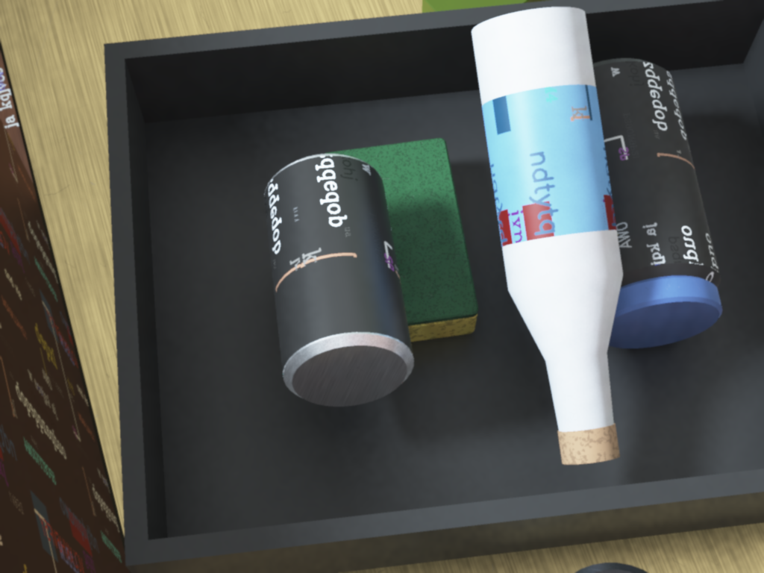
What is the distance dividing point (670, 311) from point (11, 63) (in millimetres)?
438

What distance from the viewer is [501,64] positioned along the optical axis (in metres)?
0.678

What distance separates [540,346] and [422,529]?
0.114 meters

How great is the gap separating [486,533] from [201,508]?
0.528 ft

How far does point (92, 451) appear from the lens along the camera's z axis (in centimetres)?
155.6

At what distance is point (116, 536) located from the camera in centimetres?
153.6

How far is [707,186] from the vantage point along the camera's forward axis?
80.7 cm

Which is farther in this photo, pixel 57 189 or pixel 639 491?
pixel 57 189

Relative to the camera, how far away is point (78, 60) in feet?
2.772

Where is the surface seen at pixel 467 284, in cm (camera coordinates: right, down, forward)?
(4.8, -0.1, 74.6)

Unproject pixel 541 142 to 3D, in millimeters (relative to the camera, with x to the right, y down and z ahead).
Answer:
(80, -72, 670)

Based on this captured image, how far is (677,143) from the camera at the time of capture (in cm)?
74.1

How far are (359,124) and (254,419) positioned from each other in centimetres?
19.9

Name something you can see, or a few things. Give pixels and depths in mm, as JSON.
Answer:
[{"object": "bottle", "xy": [555, 210], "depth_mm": 668}, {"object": "jar", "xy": [655, 209], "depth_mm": 715}]

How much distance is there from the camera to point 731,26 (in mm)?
801

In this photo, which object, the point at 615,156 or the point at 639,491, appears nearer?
the point at 639,491

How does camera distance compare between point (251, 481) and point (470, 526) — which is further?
point (251, 481)

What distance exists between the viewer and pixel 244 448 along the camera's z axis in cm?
74.1
